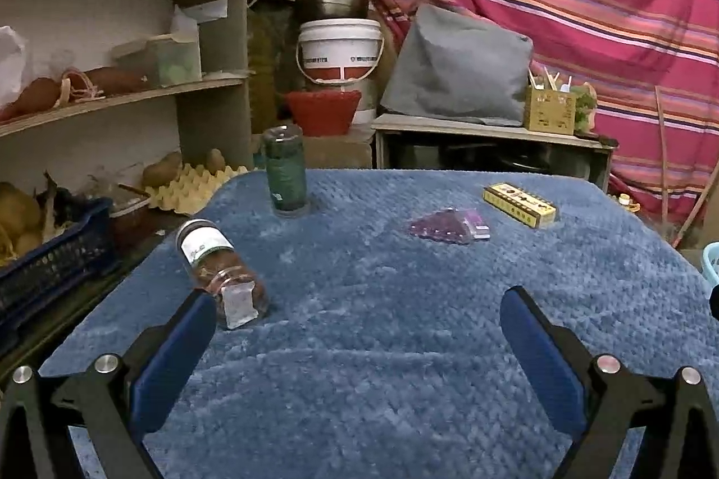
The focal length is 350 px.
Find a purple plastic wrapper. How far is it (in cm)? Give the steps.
Location: (449, 226)
Edges: (409, 224), (489, 227)
Span in the image = √((489 − 409)² + (227 − 224)²) = 80 px
Real span ≈ 10.5 cm
Distance from the camera = focal length × real span / span in the image = 350 × 10.5 / 80 = 45.9 cm
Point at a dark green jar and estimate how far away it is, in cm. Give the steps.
Location: (286, 174)
Edges: (280, 125), (289, 211)
Span in the image = √((289 − 280)² + (211 − 125)²) = 86 px
Real span ≈ 12.3 cm
Distance from the camera = focal length × real span / span in the image = 350 × 12.3 / 86 = 50.1 cm
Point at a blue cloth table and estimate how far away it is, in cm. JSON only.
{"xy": [385, 371], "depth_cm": 23.0}
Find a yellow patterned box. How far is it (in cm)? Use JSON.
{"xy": [519, 205], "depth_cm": 47.1}
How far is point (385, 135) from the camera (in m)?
1.015
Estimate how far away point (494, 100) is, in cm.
95.8
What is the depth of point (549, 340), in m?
0.076
